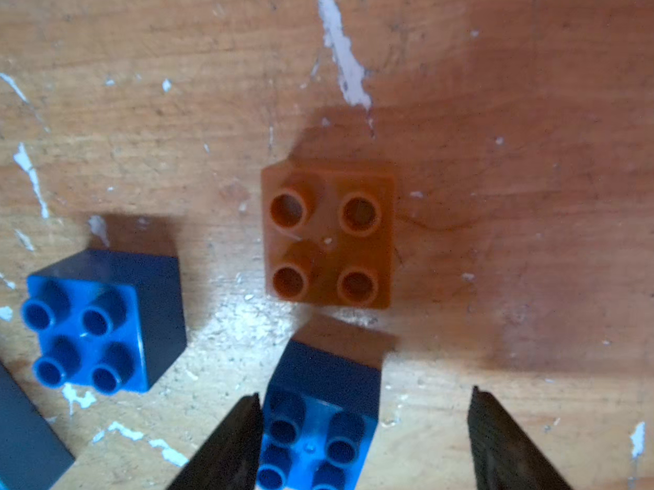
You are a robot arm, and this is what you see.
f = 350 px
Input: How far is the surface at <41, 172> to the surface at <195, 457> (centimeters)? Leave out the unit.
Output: 9.4
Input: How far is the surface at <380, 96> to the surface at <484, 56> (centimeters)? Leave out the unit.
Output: 2.7
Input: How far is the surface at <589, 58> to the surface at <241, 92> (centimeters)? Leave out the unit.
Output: 9.0
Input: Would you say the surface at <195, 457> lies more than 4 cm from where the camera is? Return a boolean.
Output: True
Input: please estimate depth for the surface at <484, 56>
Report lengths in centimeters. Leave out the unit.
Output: 8.1
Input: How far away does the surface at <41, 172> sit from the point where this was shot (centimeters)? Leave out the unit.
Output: 11.7
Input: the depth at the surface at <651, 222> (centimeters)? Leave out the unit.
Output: 8.4
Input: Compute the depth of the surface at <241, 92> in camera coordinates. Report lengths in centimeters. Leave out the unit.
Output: 9.6
